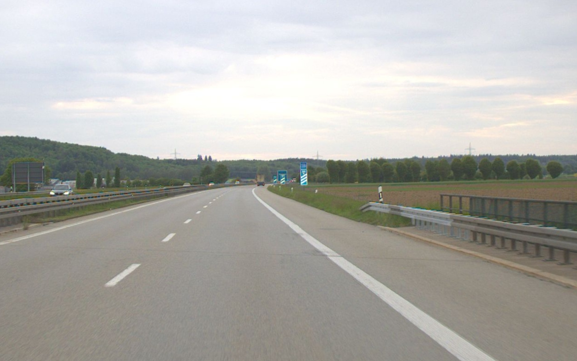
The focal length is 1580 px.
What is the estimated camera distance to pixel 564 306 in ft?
65.5

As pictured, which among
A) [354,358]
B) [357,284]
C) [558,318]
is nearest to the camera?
[354,358]

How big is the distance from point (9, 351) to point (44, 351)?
320 millimetres

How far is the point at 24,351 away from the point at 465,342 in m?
4.28

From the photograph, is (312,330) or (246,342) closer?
(246,342)

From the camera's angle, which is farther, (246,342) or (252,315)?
(252,315)

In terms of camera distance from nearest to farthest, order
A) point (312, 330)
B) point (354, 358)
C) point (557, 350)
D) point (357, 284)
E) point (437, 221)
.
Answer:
1. point (354, 358)
2. point (557, 350)
3. point (312, 330)
4. point (357, 284)
5. point (437, 221)

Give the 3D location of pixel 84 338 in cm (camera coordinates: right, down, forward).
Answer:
(-202, 155, 1559)

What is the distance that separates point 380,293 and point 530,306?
9.44 feet

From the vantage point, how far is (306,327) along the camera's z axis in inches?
665

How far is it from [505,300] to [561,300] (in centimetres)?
73

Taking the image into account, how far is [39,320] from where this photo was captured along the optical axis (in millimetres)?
17470

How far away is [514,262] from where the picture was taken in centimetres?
2977

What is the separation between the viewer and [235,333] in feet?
53.3

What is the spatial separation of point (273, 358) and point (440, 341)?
7.47 ft

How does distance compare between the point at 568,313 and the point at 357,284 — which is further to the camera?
the point at 357,284

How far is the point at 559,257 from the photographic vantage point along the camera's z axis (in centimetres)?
3056

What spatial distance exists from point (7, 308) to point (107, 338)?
385 cm

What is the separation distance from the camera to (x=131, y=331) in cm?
1635

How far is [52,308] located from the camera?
19184 millimetres

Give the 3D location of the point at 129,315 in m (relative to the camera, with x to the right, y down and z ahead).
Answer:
(-1.86, 1.57, 18.49)

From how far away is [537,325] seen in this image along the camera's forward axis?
17.5m

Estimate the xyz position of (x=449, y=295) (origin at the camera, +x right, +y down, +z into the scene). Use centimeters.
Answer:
(222, 158, 2193)
